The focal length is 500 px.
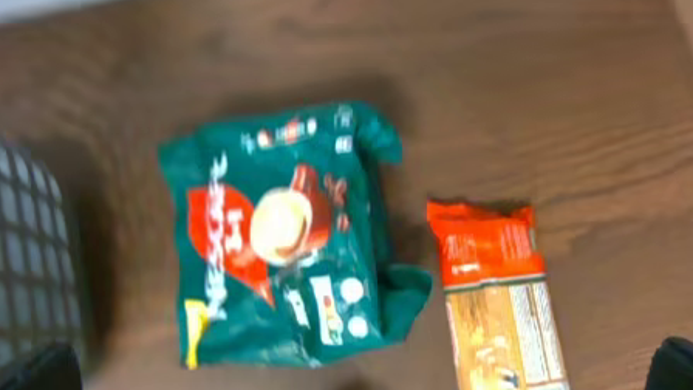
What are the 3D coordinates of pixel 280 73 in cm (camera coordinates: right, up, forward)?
(-6.3, 11.8, 49.5)

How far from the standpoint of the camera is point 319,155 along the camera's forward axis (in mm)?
373

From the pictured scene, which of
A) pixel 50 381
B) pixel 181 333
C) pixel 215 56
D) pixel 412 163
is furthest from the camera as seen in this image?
pixel 215 56

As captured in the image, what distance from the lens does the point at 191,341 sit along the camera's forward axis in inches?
16.75

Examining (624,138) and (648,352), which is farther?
(624,138)

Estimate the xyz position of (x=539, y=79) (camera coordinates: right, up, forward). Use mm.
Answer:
(186, 111, 475)

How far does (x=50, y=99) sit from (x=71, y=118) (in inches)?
1.25

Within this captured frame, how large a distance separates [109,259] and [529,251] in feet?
1.212

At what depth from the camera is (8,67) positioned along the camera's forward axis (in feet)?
1.700

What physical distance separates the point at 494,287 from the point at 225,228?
21.9cm

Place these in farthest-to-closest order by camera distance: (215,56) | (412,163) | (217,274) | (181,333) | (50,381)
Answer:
(215,56) > (412,163) > (181,333) > (217,274) > (50,381)

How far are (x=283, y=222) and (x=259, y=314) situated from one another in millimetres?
70

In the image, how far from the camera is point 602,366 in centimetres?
40.9

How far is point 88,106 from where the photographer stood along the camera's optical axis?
50.1 cm

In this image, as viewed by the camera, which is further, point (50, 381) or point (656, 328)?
point (656, 328)

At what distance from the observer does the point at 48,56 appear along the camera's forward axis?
518 millimetres

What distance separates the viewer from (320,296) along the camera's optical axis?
1.143 feet

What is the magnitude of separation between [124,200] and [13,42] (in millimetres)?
213

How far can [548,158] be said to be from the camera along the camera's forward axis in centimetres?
45.6

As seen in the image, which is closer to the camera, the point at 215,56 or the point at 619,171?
the point at 619,171

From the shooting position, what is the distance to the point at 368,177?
0.374 m

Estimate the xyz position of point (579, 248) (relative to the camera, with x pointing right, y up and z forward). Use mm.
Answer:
(207, -47, 434)

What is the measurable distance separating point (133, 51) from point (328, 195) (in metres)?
0.291
